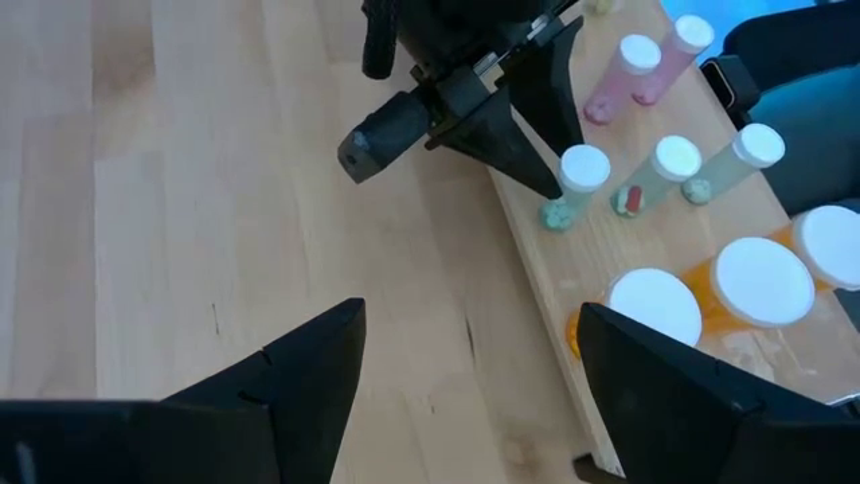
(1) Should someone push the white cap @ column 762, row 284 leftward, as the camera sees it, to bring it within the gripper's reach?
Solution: Yes.
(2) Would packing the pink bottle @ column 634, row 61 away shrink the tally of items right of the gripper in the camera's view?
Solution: Yes.
